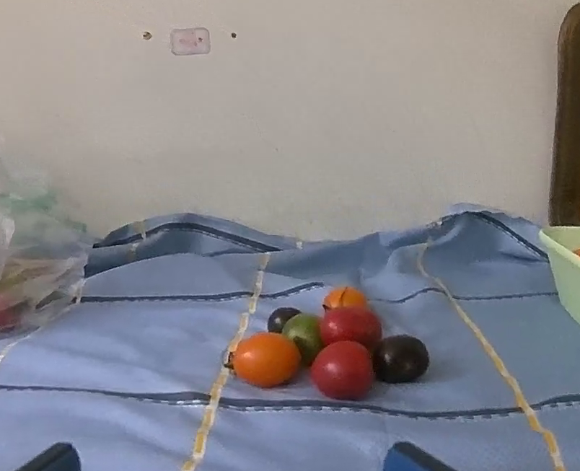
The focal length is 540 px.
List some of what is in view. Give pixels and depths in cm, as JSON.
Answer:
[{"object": "blue cloth", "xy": [81, 406], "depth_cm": 24.9}]

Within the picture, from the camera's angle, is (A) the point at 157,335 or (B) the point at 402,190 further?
(B) the point at 402,190

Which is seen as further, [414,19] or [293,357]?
[414,19]

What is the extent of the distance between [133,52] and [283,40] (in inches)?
5.25

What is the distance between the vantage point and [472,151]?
489mm

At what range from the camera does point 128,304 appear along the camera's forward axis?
15.66 inches

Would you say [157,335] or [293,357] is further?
[157,335]

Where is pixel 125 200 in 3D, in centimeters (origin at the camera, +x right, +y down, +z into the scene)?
(-15.3, -3.6, 48.8)

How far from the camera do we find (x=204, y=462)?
0.205 metres

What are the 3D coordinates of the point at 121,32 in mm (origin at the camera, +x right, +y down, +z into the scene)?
(-146, -189, 448)

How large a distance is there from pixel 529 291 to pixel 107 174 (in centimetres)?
38.2

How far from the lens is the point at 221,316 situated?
363mm

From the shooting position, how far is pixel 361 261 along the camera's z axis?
474 mm

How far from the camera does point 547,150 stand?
19.23 inches

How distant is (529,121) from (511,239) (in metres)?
0.118

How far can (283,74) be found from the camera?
46.6 centimetres

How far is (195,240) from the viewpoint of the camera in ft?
1.604

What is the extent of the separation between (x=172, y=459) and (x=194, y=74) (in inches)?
13.84
